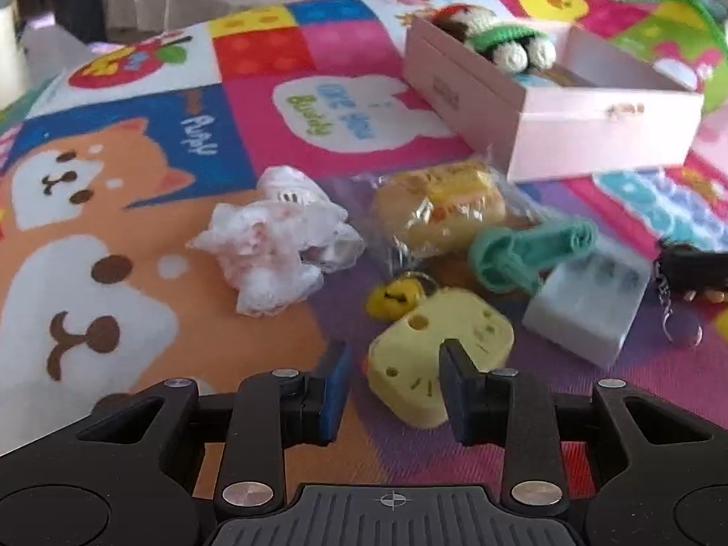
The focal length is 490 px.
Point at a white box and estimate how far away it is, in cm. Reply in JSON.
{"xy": [586, 305], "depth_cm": 21.9}
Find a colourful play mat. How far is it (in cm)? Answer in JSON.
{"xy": [141, 166], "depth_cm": 30.3}
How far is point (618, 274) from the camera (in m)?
0.24
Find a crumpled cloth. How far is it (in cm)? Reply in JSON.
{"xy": [278, 246], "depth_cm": 20.8}
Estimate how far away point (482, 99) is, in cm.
33.6
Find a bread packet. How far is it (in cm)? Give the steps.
Location: (443, 207)
Edges: (424, 166), (454, 253)
Size in the image = √((454 − 424)² + (253 − 166)²) = 92 px
Real size ≈ 4.7 cm
Depth = focal length × real size ÷ size in the image = 490 × 4.7 ÷ 92 = 25.0 cm
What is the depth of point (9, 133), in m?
0.34
